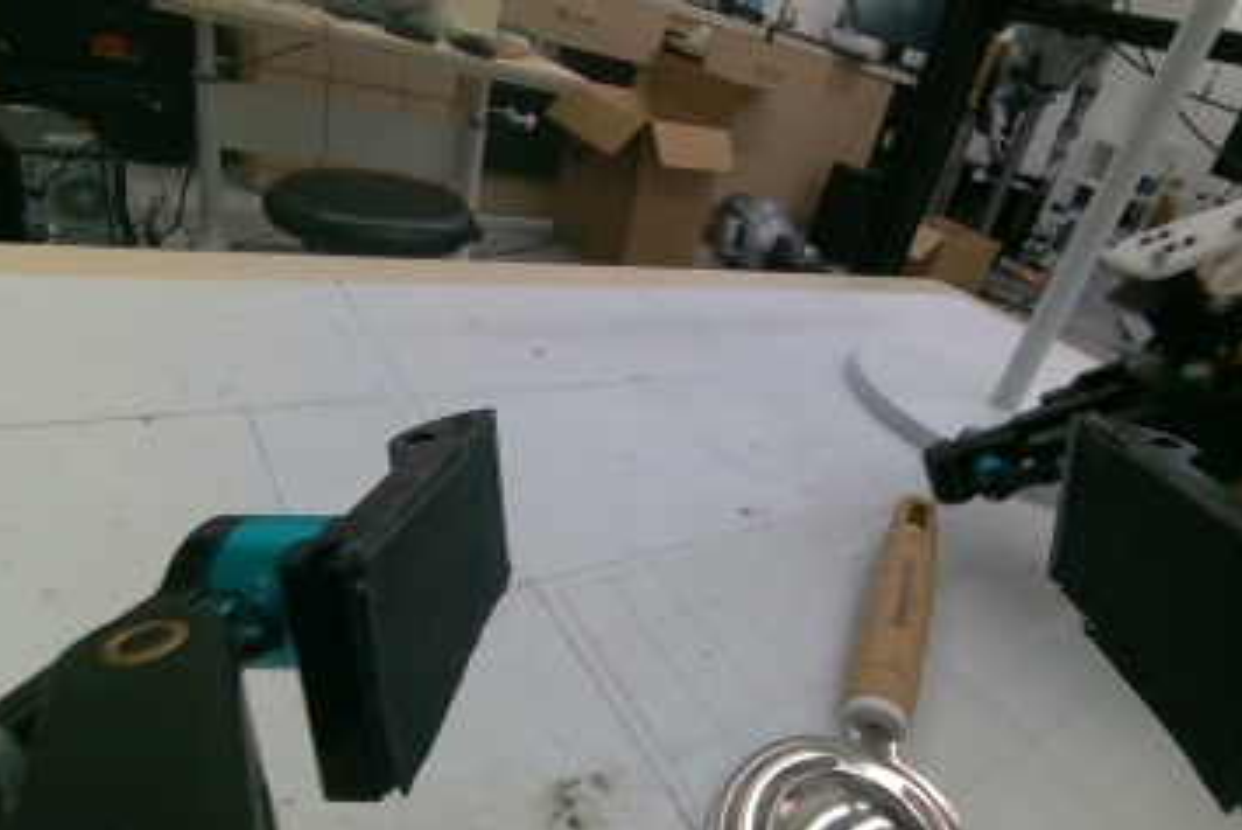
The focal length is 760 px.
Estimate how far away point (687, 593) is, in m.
0.274
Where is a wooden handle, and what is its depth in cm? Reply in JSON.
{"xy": [879, 709], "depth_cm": 22.9}
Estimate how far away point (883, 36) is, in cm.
327.0
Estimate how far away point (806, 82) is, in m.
3.117
